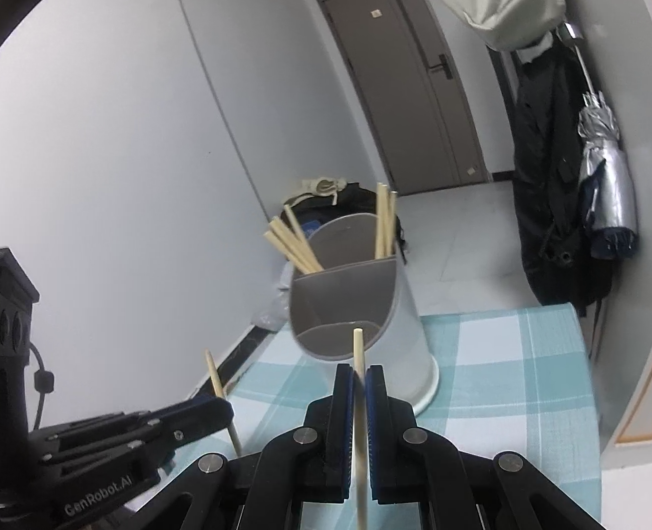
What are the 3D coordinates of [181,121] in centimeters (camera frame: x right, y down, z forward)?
(-62.1, -61.1, 110.1)

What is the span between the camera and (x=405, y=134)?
7.552 ft

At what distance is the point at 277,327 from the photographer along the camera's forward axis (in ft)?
4.22

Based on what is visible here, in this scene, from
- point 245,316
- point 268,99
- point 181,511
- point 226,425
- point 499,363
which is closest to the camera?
point 181,511

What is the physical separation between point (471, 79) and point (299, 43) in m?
1.27

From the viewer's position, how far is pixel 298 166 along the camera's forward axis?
1715mm

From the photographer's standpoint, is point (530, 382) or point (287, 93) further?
point (287, 93)

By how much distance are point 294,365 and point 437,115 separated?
2303mm

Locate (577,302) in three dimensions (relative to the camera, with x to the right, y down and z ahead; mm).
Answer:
(416, 53, 385)

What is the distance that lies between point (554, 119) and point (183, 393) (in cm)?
129.8

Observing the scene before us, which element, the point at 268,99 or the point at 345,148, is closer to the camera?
the point at 268,99

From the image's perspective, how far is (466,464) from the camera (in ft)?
0.20

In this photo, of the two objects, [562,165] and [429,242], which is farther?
[429,242]

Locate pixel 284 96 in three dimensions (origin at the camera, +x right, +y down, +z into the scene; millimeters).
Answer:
(-272, -1023, 1665)

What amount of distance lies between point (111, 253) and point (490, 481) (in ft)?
3.70

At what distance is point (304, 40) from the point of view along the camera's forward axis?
1.87m

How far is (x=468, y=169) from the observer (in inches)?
86.33

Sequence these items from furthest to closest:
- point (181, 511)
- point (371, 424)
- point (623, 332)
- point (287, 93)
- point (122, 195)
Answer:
point (287, 93)
point (122, 195)
point (623, 332)
point (371, 424)
point (181, 511)

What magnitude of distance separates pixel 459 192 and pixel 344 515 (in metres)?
2.32

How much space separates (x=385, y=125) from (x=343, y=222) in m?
2.38

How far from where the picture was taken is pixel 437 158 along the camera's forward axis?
228.0 centimetres

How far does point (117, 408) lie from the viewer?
0.78m

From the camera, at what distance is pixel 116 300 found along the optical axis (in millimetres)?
865
